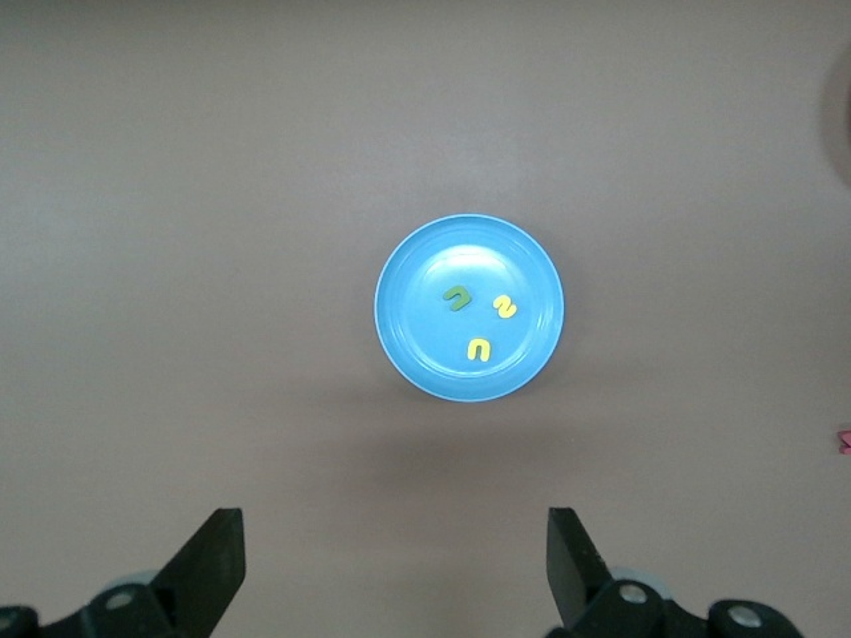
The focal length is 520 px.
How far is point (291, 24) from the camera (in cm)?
53.9
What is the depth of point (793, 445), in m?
0.557
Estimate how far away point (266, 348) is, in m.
0.582
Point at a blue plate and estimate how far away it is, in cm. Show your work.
Position in the image: (468, 293)
Edge pixels: (375, 307), (564, 307)
Span in the image = 564 - 375 = 189 px
Actual span ~ 19.7 cm
Depth = focal length * actual span / span in the image = 520 * 19.7 / 189 = 54.2 cm
